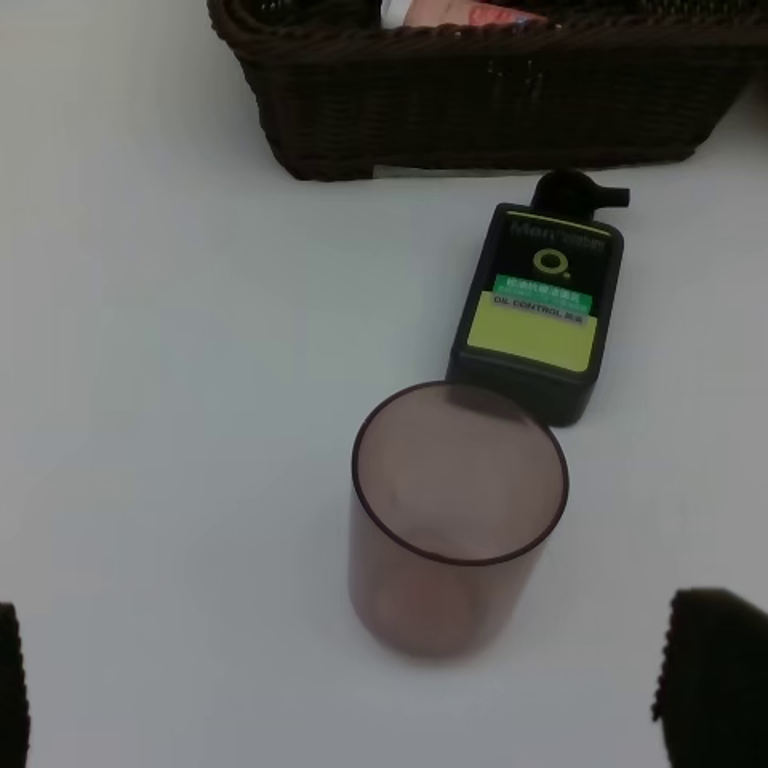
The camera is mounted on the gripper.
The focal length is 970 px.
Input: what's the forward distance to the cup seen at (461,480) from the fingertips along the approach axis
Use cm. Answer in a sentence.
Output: In the gripper's forward direction, the gap from the tips to the cup seen at (461,480) measures 21.9 centimetres.
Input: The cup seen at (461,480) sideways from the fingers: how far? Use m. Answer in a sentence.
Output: Lining my fingers up with the cup seen at (461,480) takes a sideways move of 0.053 metres to the right.
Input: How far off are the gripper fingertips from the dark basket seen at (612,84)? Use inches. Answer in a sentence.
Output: The dark basket seen at (612,84) lies roughly 17.0 inches from the fingertips.
